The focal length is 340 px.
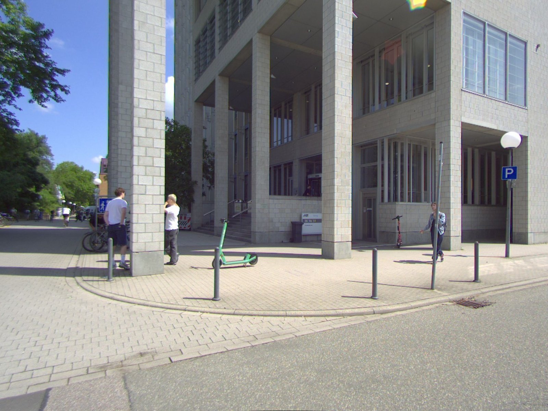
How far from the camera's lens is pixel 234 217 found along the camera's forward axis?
21.6m

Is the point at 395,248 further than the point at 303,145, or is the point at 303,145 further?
the point at 303,145

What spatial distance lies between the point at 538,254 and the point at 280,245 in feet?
29.0

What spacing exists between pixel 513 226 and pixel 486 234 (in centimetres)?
274

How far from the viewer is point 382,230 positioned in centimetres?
1532

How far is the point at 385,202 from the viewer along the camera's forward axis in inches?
596

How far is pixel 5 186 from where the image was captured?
43392 mm

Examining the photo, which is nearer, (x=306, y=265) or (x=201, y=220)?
(x=306, y=265)

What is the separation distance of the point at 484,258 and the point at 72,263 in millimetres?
11914

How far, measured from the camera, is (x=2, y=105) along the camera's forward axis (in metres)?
22.5

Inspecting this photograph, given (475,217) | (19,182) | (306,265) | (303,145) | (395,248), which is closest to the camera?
(306,265)

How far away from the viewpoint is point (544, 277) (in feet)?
25.0

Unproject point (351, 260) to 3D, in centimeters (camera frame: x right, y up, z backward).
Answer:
(221, -151, -953)

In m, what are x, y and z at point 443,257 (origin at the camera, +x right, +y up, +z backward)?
(5.03, -1.49, -9.83)

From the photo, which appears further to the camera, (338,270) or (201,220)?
(201,220)

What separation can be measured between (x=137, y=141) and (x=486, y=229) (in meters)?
18.1

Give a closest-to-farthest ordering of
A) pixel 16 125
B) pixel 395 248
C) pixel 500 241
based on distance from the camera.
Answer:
pixel 395 248 < pixel 500 241 < pixel 16 125

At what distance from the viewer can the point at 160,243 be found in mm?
7610

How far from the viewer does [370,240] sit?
15.7 metres

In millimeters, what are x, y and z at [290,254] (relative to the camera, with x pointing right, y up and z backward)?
(530, -1455, -10330)

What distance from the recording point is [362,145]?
56.3 feet

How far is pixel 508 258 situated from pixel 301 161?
1395cm

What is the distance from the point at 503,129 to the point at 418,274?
10.4m
